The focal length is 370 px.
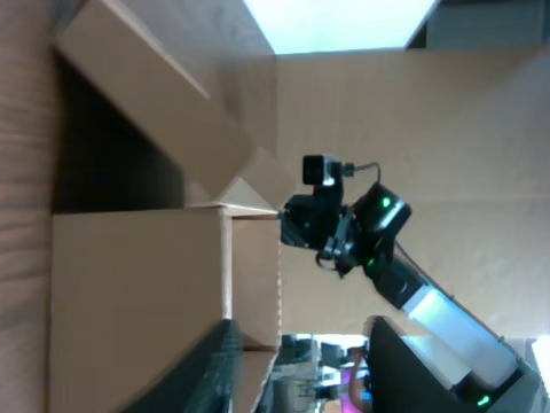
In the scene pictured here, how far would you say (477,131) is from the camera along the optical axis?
0.96 metres

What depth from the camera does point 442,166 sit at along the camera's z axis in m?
0.99

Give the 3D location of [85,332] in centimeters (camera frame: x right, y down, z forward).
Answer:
(-10.7, 7.1, 21.4)

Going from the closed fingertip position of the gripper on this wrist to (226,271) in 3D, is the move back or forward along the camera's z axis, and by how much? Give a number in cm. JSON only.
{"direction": "forward", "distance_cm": 10.8}

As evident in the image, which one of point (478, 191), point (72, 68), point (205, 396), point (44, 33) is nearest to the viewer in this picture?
point (205, 396)

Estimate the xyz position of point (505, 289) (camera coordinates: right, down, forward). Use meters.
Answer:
(0.652, 0.235, 1.008)

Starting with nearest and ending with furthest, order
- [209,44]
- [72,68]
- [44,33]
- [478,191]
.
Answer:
[44,33] < [72,68] < [209,44] < [478,191]

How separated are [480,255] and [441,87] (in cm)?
47.5

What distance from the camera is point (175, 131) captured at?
0.689 feet

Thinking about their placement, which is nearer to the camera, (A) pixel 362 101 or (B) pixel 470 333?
(B) pixel 470 333

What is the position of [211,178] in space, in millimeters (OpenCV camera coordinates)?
(-34, -15, 202)

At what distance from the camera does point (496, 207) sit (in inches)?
38.72

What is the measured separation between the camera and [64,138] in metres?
0.23

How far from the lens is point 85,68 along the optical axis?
0.22m

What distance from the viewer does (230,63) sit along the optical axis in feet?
1.95

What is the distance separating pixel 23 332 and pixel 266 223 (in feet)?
0.76

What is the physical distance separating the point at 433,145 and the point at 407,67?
0.727ft

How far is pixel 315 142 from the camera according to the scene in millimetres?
1049

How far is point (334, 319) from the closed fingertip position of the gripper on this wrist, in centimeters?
106.6

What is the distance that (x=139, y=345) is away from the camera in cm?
21.0

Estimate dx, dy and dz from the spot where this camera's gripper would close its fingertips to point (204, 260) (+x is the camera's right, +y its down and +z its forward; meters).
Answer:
(-0.042, -0.004, 0.107)

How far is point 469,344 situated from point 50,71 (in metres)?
0.57

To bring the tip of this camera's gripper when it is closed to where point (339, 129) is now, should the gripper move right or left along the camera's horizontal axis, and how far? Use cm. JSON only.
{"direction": "right", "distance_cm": 17.7}

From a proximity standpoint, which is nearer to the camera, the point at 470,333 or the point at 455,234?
the point at 470,333

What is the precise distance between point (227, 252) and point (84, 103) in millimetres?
140

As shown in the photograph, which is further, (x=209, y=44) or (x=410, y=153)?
(x=410, y=153)

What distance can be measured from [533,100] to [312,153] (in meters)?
0.59
